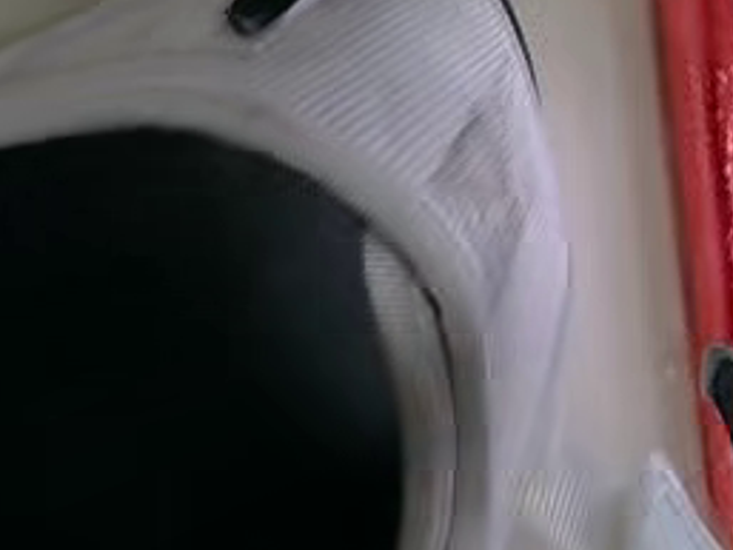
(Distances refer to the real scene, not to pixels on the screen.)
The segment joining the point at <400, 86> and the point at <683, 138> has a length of 12in.
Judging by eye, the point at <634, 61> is 16in from the camera.
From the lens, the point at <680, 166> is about 17in away.
